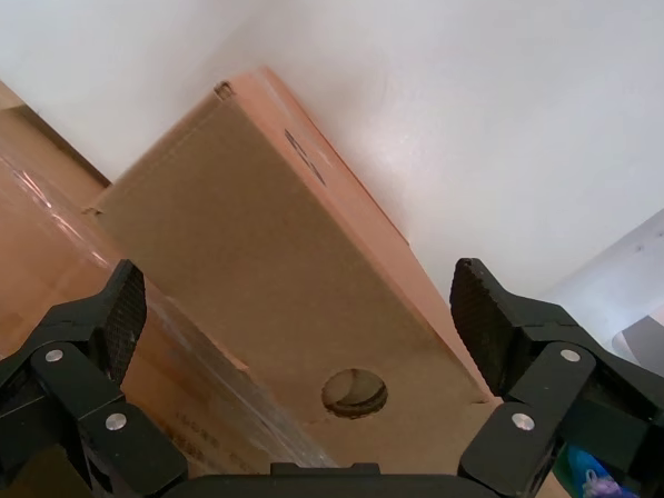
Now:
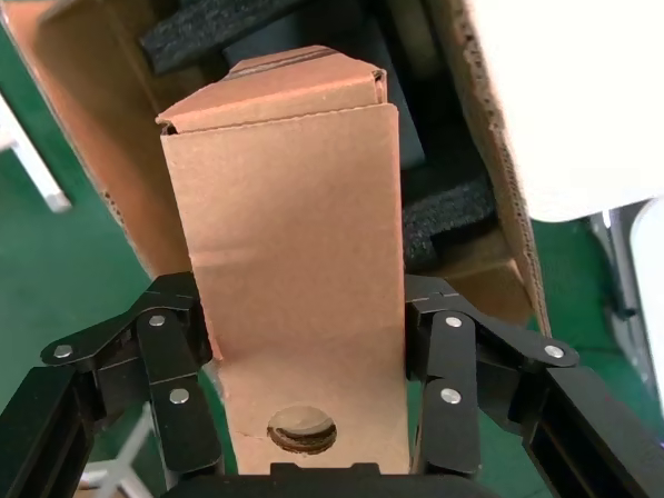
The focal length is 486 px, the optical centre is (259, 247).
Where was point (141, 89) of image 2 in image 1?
out of view
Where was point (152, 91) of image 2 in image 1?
out of view
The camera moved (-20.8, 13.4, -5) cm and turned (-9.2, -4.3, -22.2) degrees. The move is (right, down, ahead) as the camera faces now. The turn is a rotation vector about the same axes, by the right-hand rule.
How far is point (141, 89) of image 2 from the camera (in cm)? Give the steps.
Same point in image 1: out of view, so can't triangulate
Depth by eye: about 48.8 cm
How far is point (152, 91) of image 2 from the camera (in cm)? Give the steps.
Same point in image 1: out of view, so can't triangulate
Depth by eye: about 50.0 cm
